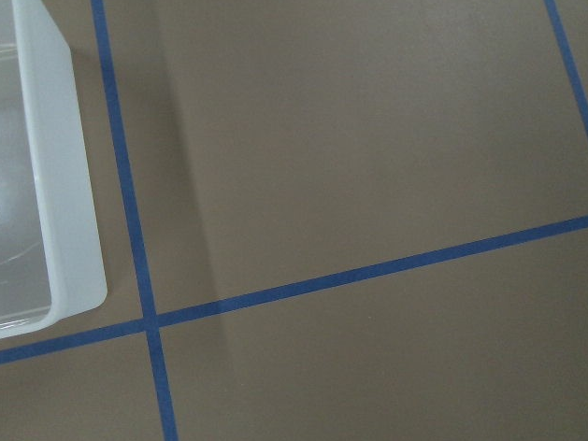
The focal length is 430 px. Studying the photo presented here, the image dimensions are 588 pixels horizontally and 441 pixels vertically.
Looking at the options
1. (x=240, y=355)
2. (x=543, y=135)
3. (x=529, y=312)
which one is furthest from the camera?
(x=543, y=135)

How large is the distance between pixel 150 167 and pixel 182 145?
32 mm

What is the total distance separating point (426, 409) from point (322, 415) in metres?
0.082

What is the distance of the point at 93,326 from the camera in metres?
0.329

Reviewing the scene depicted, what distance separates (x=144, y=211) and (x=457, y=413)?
0.295 m

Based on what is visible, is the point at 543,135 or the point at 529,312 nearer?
the point at 529,312

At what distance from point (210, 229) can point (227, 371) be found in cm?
11.1

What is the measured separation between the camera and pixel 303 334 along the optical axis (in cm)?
34.1

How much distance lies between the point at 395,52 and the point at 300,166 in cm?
13.6

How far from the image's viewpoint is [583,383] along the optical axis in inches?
13.93

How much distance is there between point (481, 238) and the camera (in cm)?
36.5

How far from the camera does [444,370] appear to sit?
0.346 metres

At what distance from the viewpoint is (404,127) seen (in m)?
0.375

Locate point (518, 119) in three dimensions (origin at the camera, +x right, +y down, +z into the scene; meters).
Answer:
(0.199, -0.090, 0.385)

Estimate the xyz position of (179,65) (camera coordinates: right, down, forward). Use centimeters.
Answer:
(-9.6, -13.0, 36.5)

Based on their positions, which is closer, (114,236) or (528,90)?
(114,236)

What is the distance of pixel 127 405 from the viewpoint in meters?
0.323

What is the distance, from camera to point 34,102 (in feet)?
0.912

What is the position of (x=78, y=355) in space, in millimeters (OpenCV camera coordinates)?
(-162, 101, 325)

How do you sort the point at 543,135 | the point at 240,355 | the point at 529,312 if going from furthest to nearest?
the point at 543,135 → the point at 529,312 → the point at 240,355

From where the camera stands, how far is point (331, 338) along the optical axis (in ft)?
1.125

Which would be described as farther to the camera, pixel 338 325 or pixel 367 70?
pixel 367 70

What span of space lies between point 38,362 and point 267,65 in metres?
0.295
